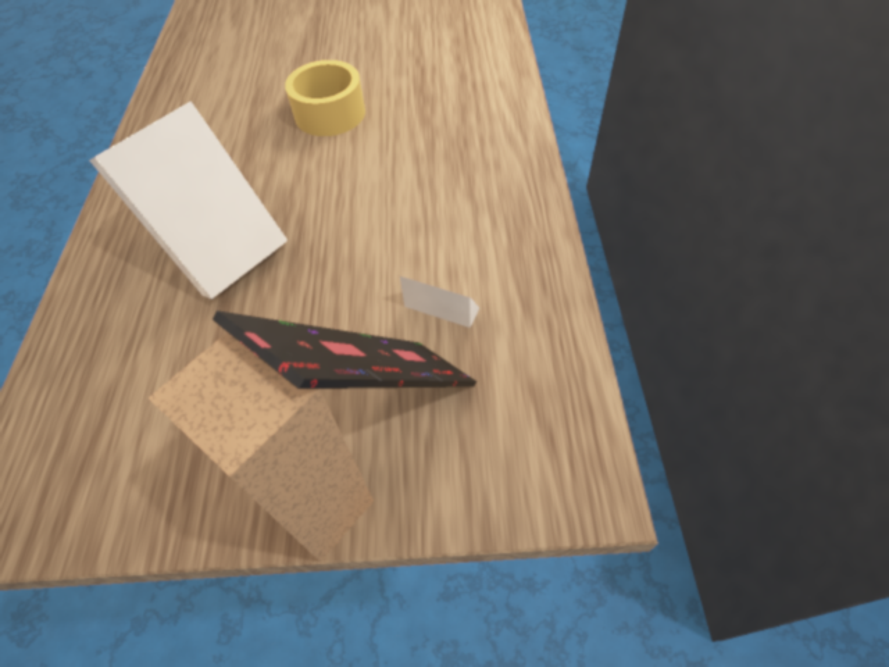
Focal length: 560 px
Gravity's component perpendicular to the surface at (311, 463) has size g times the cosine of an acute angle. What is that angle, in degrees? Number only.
90
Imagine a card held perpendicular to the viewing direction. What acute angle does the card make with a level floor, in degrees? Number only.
34
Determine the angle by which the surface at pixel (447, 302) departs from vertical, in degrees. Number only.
0
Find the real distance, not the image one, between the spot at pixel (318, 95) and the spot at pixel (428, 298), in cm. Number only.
40.3
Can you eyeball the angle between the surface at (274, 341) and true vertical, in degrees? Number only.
35
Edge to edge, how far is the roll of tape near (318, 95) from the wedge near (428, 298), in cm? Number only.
27.9
